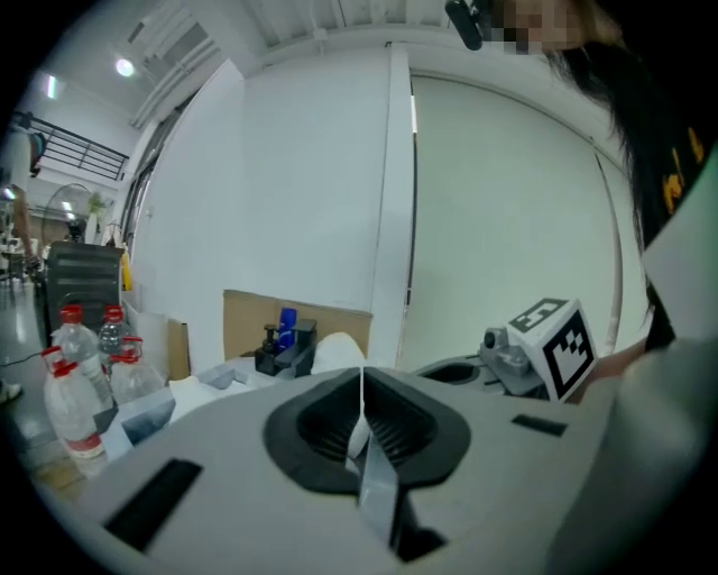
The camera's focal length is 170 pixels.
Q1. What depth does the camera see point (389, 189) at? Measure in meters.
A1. approx. 0.481 m

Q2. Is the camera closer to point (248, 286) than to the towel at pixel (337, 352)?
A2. no

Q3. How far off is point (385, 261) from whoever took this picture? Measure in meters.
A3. approx. 0.482 m

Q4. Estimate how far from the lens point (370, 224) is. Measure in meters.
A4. approx. 0.502 m

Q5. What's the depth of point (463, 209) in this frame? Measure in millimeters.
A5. approx. 608 mm

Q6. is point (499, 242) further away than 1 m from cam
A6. no

